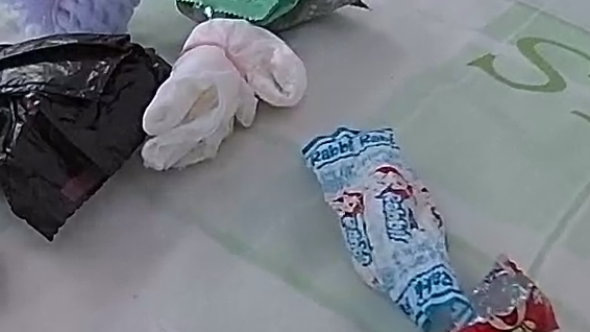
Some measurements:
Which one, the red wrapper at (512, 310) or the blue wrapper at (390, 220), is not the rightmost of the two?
the blue wrapper
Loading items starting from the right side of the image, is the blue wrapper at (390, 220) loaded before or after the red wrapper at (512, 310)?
after
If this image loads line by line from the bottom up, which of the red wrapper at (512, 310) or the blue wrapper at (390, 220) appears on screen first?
the red wrapper
